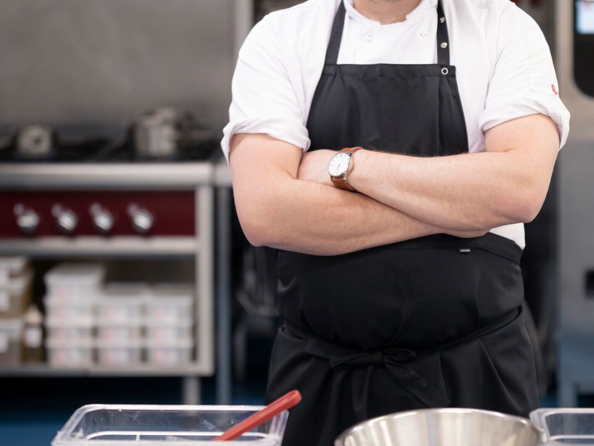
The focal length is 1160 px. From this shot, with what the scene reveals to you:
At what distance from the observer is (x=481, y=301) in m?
2.05

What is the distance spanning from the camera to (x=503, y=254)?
2.09m

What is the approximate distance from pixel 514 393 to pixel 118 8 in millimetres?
3524

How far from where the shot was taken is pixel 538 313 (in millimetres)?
4610

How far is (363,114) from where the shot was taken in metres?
2.12

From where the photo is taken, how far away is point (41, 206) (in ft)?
14.2

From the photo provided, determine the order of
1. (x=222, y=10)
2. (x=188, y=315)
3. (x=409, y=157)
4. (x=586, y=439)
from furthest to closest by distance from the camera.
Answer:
(x=222, y=10) > (x=188, y=315) > (x=409, y=157) > (x=586, y=439)

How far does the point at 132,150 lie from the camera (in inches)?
185

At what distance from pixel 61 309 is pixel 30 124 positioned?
3.92ft

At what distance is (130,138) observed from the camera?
15.9ft

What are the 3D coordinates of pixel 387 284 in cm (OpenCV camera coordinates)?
(16, 11, 203)

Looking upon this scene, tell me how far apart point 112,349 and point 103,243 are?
391mm

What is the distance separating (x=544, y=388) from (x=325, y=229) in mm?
2551

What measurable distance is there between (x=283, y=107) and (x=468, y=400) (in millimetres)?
622

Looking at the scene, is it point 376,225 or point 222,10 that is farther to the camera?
point 222,10

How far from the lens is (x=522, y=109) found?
2.01 m

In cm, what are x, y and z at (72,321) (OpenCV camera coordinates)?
(-82, 36, 432)

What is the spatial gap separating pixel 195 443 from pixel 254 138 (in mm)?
714

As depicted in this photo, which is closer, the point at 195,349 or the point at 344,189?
the point at 344,189

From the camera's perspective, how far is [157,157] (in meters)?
4.41

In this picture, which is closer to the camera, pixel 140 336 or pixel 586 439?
pixel 586 439

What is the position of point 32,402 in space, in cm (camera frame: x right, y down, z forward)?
(-104, 71, 470)

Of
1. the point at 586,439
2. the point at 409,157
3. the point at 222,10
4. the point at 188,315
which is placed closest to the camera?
the point at 586,439
